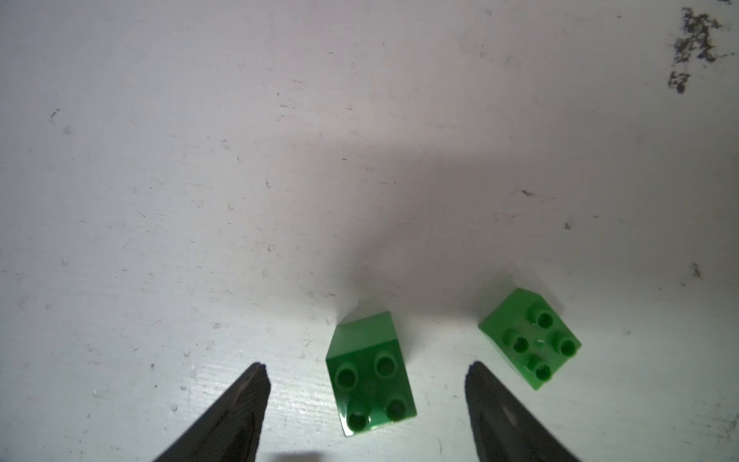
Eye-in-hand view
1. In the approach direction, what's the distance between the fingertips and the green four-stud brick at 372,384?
0.8 cm
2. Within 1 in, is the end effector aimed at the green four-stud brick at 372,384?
yes
